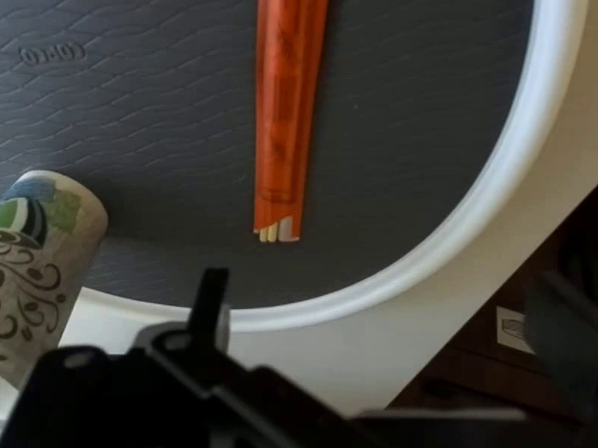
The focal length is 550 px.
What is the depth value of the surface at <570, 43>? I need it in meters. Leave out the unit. 0.202
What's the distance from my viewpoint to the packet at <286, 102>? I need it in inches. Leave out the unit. 9.8
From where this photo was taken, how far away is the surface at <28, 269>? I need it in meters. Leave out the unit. 0.278
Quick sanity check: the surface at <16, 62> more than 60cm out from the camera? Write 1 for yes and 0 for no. 0
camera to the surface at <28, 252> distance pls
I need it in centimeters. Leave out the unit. 28.2
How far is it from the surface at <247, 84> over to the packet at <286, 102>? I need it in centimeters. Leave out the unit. 2.0
